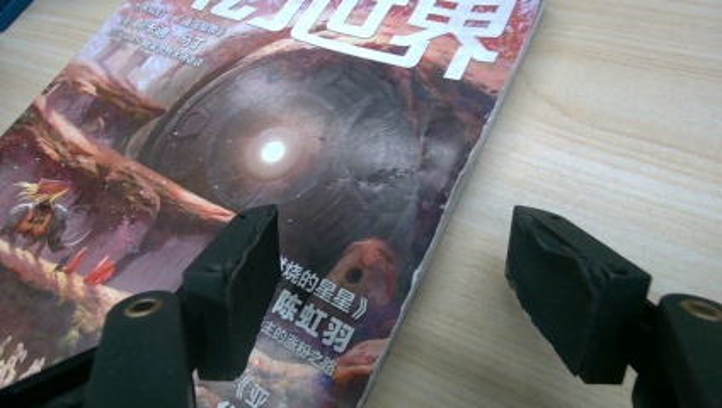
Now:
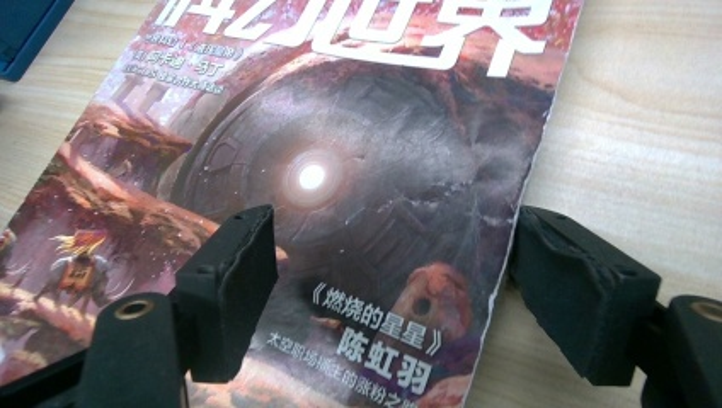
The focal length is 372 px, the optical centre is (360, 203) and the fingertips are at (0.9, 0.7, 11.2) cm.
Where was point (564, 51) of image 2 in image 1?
[512, 63]
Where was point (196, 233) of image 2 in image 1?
[157, 192]
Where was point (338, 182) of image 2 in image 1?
[296, 158]
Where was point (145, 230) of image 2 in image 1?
[109, 185]
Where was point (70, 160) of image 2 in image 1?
[44, 112]
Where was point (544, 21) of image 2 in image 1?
[499, 34]
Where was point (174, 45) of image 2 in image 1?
[162, 16]
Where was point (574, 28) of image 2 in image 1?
[524, 43]
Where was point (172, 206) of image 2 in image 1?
[139, 165]
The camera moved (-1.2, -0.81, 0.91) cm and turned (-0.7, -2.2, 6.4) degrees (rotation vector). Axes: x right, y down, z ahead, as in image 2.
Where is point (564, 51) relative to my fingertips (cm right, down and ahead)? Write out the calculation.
Same point in image 1: (512, 63)
Lens distortion: small
Without the rotation = (512, 63) rotated by (0.7, 2.2, -6.4) degrees = (512, 38)
Parallax in x = 512 - 564 = -52 px
Pixels from centre = 512 - 360 = 152 px
Depth = (focal length * move right - pixels from centre * move ahead) / parallax = (372 * (-1.2) - 152 * 0.91) / (-52) = (-446.4 - 138.32) / (-52) = -584.72 / (-52) = 11.2 cm
Right of the camera = (x - centre x) * depth / focal length = (564 - 360) * 11.2 / 372 = 6.1 cm
Down from the camera = (y - centre y) * depth / focal length = (51 - 203) * 11.2 / 372 = -4.6 cm
Offset = (right, down, depth) - fingertips = (6.1, -4.6, 11.2) - (0.9, 0.7, 11.2) = (5.2, -5.3, 0.0) cm
Would closing now pinch that exact spot? no
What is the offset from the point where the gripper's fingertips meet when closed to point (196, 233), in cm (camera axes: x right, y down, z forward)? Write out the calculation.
Same point in image 1: (157, 192)
Lens distortion: small
Without the rotation = (157, 192) rotated by (0.7, 2.2, -6.4) degrees = (175, 209)
Parallax in y = 209 - 233 = -24 px
Pixels from centre = 209 - 203 = 6 px
Depth = (focal length * move down - pixels from centre * move ahead) / parallax = (372 * (-0.81) - 6 * 0.91) / (-24) = (-301.32 - 5.46) / (-24) = -306.78 / (-24) = 12.8 cm
Right of the camera = (x - centre x) * depth / focal length = (196 - 360) * 12.8 / 372 = -5.6 cm
Down from the camera = (y - centre y) * depth / focal length = (233 - 203) * 12.8 / 372 = 1.0 cm
Offset = (right, down, depth) - fingertips = (-5.6, 1.0, 12.8) - (0.9, 0.7, 11.2) = (-6.5, 0.3, 1.6) cm
Would closing now pinch that exact spot? no
